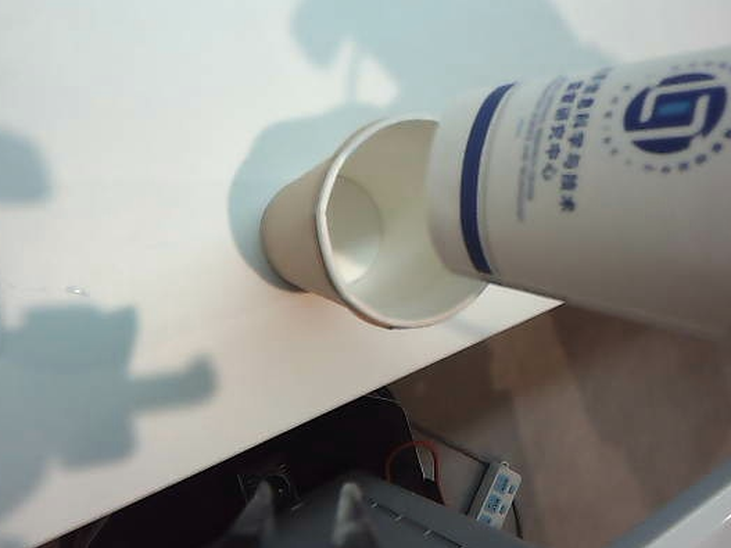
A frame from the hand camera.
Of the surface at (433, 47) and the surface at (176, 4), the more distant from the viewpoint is the surface at (433, 47).
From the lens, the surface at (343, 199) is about 0.30 metres away.
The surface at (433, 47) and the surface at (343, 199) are 0.10 metres apart.
